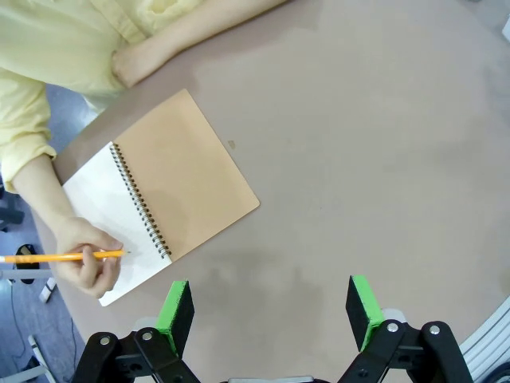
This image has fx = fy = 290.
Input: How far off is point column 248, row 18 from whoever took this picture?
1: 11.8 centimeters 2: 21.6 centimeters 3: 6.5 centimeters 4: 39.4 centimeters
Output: 4
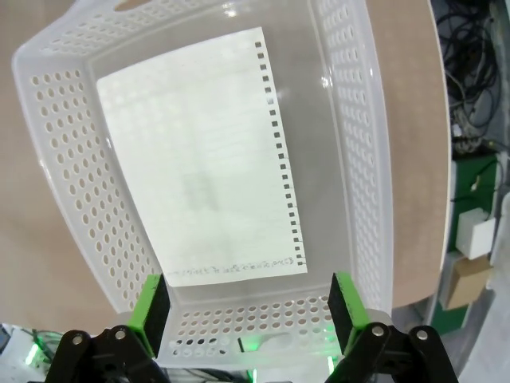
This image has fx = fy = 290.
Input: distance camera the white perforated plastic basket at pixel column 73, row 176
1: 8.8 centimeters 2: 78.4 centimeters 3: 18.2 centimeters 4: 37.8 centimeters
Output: 3
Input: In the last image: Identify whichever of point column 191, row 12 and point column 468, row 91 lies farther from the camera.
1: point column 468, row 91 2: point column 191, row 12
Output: 1
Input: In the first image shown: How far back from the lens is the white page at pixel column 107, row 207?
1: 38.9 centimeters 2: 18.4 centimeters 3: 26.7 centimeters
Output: 1
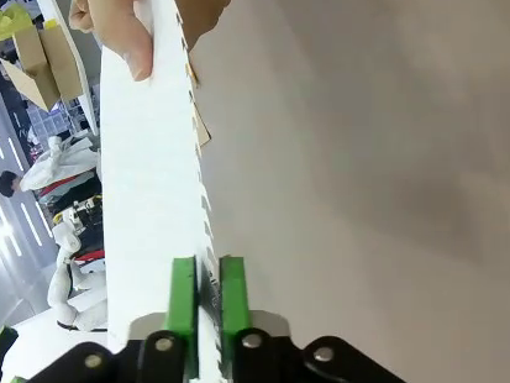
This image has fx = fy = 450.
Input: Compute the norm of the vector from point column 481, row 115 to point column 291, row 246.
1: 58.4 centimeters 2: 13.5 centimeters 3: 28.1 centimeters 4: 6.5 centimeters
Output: 3
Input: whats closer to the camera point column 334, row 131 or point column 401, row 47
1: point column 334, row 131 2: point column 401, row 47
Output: 2
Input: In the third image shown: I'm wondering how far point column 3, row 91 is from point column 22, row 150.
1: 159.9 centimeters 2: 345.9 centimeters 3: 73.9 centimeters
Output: 3
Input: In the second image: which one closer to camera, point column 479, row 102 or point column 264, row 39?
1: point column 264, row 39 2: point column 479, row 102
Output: 1
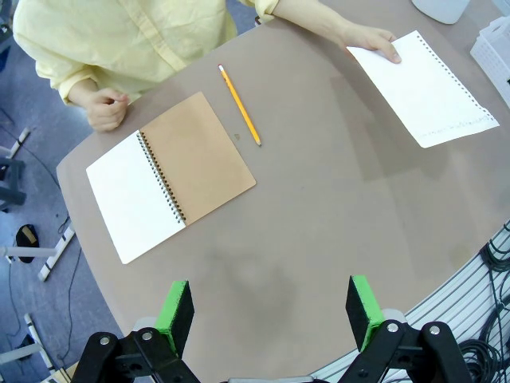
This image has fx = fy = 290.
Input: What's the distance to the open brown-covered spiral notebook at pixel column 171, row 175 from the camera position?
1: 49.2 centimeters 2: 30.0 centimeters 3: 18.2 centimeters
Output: 1
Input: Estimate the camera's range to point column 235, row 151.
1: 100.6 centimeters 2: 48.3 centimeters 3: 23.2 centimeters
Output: 2
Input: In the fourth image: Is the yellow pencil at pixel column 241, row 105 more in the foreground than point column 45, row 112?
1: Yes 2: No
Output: 1
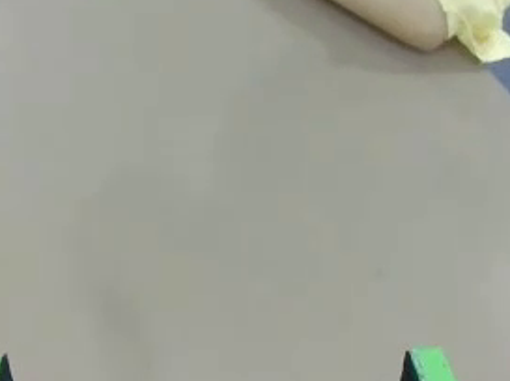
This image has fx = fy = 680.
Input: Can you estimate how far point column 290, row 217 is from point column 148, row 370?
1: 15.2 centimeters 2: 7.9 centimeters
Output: 1
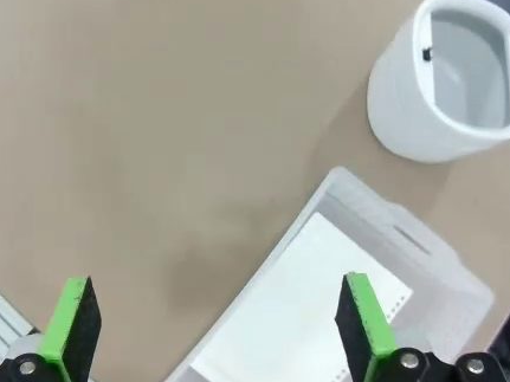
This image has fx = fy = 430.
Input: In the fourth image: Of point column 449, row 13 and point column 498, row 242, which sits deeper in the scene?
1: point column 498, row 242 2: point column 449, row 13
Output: 1
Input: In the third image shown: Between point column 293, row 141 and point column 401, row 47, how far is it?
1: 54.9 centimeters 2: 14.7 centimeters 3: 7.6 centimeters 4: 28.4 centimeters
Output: 2
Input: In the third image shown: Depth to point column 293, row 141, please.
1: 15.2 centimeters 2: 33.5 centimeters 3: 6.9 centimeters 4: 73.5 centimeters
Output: 2
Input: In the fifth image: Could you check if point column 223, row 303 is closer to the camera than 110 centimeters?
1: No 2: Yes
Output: 2
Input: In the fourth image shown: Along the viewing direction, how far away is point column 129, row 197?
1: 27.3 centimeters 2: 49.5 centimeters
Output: 2
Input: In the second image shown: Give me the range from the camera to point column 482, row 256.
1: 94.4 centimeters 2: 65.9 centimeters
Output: 1
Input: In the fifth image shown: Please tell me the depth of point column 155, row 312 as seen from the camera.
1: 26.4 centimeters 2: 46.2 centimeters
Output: 2
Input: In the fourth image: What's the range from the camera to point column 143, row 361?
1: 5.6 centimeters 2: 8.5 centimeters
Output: 2
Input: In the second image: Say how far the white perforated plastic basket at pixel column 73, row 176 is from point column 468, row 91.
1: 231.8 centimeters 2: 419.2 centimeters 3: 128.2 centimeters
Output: 3
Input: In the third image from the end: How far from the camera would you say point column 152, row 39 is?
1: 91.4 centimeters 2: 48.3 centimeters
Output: 2
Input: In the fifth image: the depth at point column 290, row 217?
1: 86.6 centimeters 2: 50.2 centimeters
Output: 2
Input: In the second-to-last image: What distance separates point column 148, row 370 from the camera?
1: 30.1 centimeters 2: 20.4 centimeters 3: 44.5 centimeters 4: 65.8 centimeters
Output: 3
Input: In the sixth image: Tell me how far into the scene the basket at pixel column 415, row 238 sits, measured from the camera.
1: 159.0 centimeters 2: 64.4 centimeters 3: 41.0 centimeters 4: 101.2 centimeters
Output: 3
